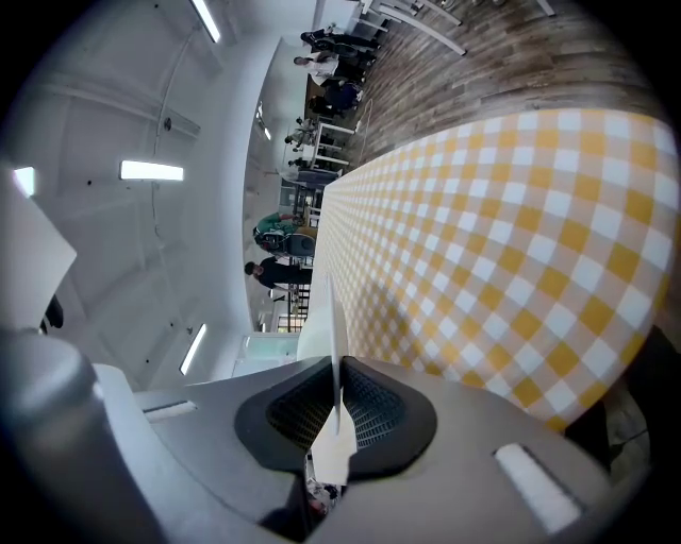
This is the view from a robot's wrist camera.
**Which is closest to the camera between the spot at (x=276, y=343) and the spot at (x=418, y=339)? Use a full sentence.**
Looking at the spot at (x=276, y=343) and the spot at (x=418, y=339), the camera sits closer to the spot at (x=418, y=339).

**Which is closest to the camera between the spot at (x=192, y=244) and the spot at (x=279, y=343)? Use a full sentence.**
Looking at the spot at (x=192, y=244) and the spot at (x=279, y=343), the camera sits closer to the spot at (x=192, y=244).

**Which is closest to the camera between the spot at (x=220, y=295) and the spot at (x=469, y=196)? Use a full sentence.**
Looking at the spot at (x=220, y=295) and the spot at (x=469, y=196), the camera sits closer to the spot at (x=469, y=196).

